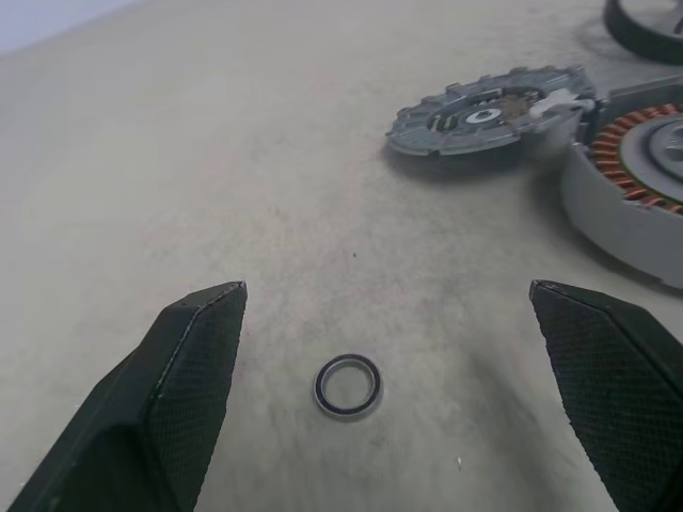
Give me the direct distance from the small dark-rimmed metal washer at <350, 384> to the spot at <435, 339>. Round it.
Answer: 1 inch.
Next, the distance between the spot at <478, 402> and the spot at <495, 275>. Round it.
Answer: 2 inches.
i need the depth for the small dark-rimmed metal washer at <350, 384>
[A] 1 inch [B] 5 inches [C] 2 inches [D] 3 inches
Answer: [B] 5 inches
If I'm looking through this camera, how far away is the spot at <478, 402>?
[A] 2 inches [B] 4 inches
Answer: [B] 4 inches
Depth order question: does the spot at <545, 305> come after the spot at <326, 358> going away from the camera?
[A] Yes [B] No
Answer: [B] No
